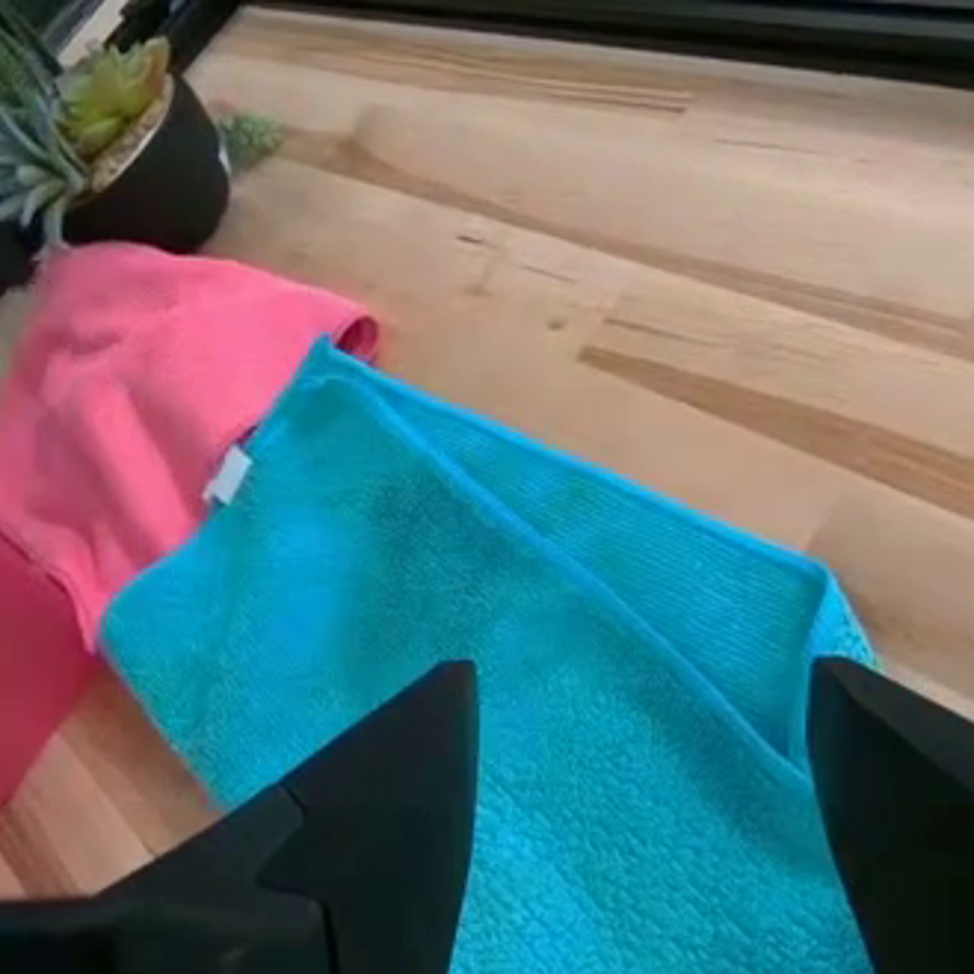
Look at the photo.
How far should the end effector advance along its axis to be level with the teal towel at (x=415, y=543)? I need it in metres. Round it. 0.21 m ahead.
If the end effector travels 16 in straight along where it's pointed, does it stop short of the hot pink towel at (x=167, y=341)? no
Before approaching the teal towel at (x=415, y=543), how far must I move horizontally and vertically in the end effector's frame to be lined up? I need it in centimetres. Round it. Move the gripper 6 cm left and 6 cm down.
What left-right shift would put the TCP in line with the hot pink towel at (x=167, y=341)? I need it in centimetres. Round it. Probably 18 cm left.
